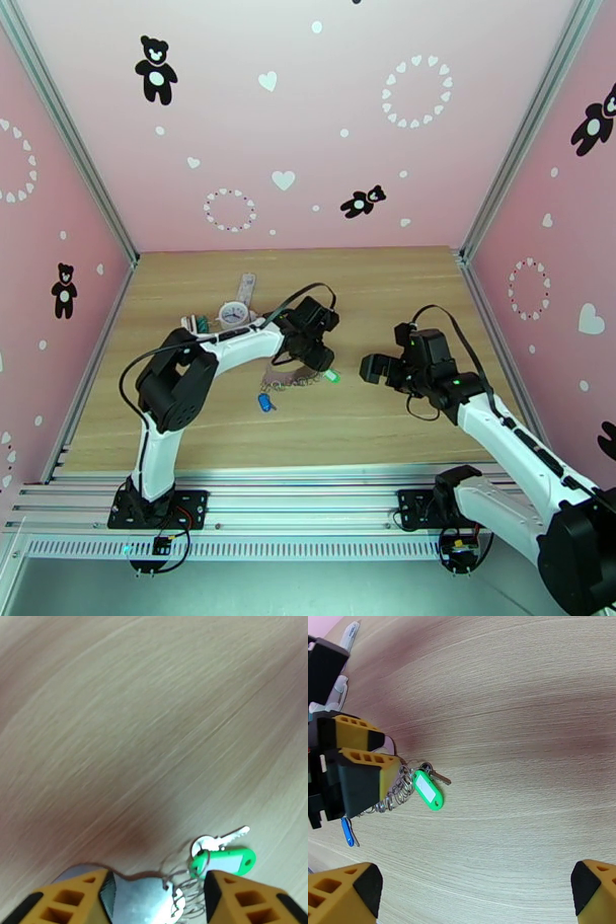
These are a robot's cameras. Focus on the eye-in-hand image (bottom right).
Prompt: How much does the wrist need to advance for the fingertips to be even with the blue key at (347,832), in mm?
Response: about 160 millimetres

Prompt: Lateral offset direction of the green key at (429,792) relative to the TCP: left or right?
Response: left

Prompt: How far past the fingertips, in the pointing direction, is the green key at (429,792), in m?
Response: about 0.128 metres

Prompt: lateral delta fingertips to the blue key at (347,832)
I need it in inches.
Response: 7.9 inches left

